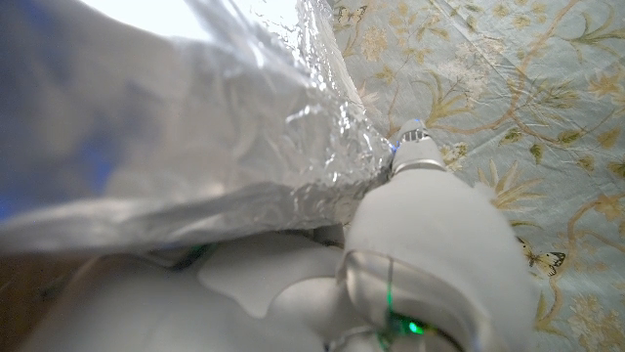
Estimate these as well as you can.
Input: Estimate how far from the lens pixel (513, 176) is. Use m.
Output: Approx. 0.439m
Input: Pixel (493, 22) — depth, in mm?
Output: Approx. 490mm
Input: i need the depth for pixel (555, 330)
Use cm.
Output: Approx. 38.0cm
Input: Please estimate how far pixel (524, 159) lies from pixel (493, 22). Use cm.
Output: Approx. 29.6cm
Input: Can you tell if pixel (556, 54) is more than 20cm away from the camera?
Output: Yep
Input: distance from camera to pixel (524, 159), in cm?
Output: Approx. 43.6cm
